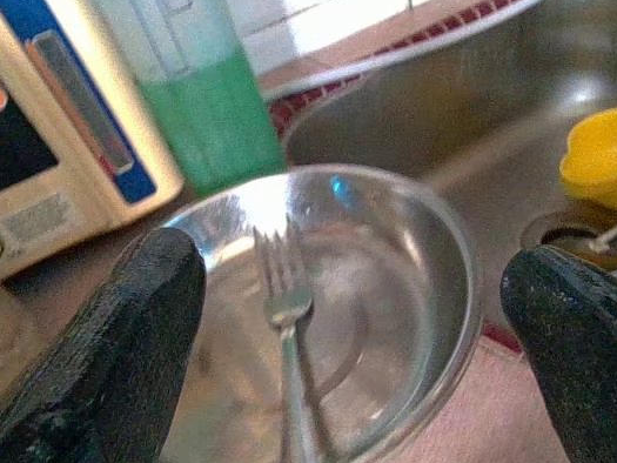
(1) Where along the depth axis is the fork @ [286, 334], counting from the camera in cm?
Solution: 20.4
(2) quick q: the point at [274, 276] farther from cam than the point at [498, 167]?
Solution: No.
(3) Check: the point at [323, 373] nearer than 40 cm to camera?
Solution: Yes.
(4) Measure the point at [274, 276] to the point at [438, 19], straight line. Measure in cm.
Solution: 35.2
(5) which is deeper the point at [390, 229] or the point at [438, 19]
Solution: point at [438, 19]
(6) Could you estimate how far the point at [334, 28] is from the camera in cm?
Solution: 46.9
